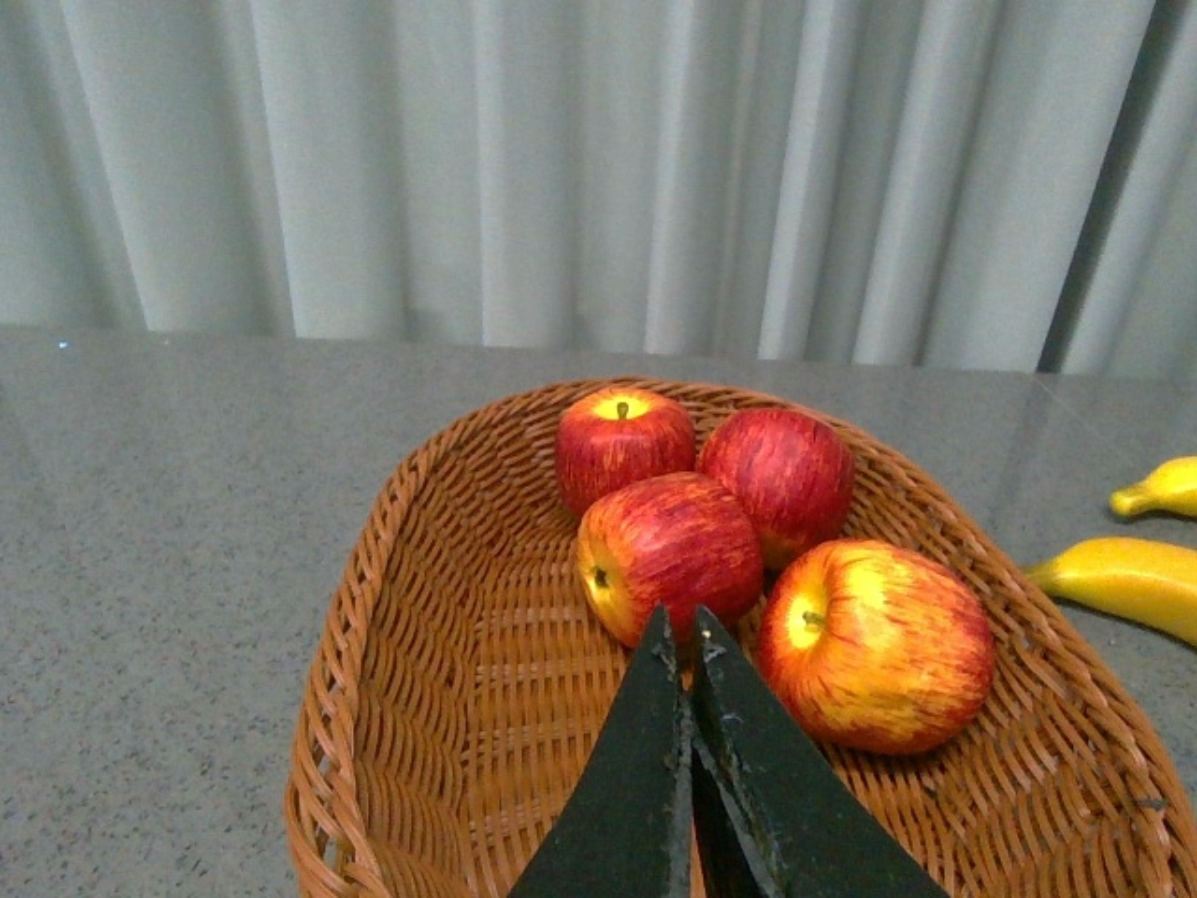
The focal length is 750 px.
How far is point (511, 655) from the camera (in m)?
0.298
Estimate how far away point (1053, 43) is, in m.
0.528
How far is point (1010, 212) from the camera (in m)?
0.591
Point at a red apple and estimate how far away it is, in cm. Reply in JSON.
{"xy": [672, 543], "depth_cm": 26.8}
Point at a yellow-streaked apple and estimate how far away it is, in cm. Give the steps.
Location: (879, 642)
Edge pixels: (762, 624), (991, 669)
Apparent size = √((991 − 762)² + (669 − 624)²) = 233 px
True size ≈ 7.2 cm
Distance = focal length × true size ÷ apparent size = 750 × 7.2 ÷ 233 = 23.2 cm
